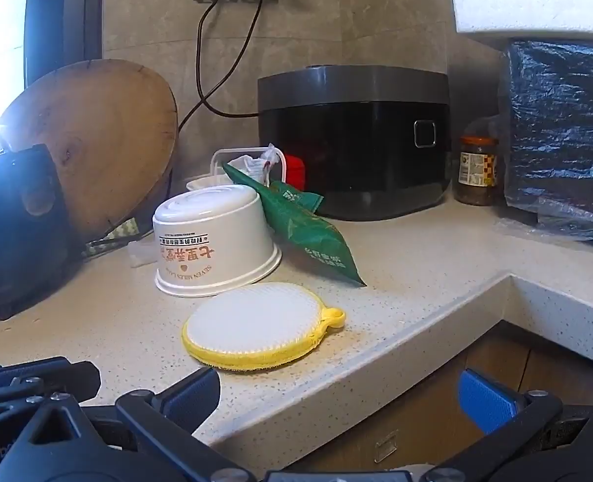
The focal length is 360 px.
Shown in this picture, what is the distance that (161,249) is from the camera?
0.35 m

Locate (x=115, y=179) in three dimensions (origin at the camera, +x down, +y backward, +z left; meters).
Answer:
(-0.102, -0.530, 0.287)

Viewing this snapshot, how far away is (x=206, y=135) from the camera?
28.40 inches

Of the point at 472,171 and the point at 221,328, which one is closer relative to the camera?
the point at 221,328

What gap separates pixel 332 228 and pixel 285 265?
0.271ft

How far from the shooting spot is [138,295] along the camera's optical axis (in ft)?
1.19

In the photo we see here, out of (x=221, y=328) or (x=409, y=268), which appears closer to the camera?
(x=221, y=328)

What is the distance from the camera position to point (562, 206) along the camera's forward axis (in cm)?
36.5

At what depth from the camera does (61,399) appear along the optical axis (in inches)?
2.77

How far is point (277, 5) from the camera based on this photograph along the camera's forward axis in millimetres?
714

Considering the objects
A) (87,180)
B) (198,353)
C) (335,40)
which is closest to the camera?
(198,353)

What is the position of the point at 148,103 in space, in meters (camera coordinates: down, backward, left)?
(-0.232, -0.549, 0.248)

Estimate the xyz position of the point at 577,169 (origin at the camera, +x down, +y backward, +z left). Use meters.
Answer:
(-0.099, -0.344, -0.333)

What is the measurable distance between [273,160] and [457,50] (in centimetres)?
45.4

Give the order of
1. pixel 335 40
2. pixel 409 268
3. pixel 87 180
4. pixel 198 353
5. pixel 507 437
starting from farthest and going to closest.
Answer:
pixel 335 40, pixel 87 180, pixel 409 268, pixel 198 353, pixel 507 437

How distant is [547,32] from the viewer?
0.31 m

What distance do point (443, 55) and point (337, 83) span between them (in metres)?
0.31

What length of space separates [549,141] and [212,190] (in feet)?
1.35

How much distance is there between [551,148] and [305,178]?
0.34m

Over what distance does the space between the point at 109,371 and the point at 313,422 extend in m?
0.16

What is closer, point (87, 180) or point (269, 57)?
point (87, 180)

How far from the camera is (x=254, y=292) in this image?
299 mm

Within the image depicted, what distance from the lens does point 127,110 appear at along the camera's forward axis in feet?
1.77
